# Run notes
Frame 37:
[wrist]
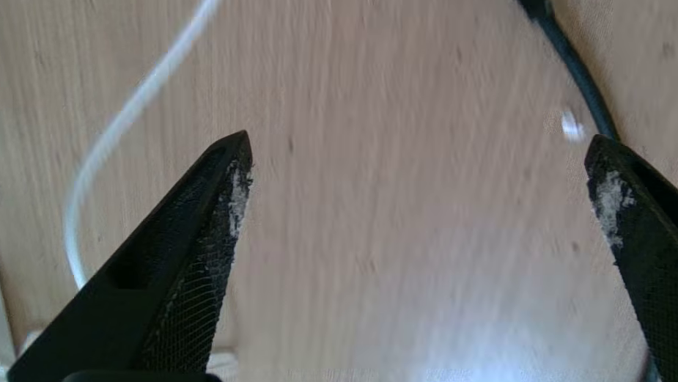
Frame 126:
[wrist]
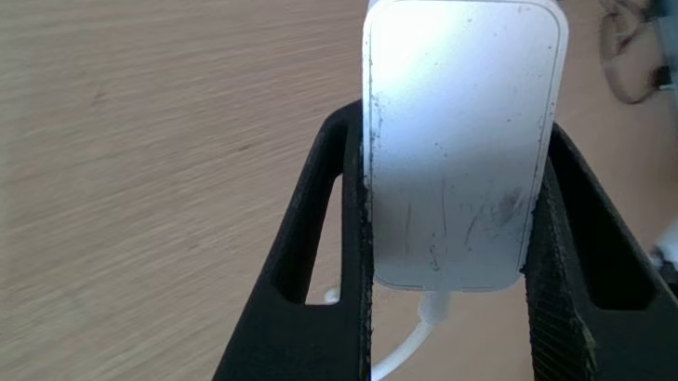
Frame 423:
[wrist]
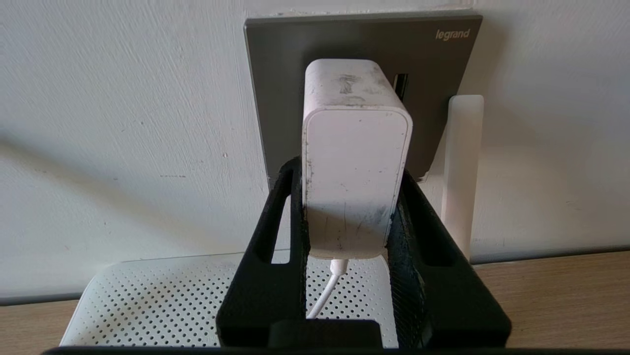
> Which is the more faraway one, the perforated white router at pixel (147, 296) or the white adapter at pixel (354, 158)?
I think the perforated white router.
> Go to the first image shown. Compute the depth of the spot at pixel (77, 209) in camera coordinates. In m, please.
Looks like 0.229 metres.
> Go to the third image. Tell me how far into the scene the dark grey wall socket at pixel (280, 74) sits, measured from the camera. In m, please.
Looks like 0.131 metres.
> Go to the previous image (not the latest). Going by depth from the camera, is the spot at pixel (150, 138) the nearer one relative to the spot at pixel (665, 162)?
Yes
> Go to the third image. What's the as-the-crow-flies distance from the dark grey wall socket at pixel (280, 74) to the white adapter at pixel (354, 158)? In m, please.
Roughly 0.060 metres.
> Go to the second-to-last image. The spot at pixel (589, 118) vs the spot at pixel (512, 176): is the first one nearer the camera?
No
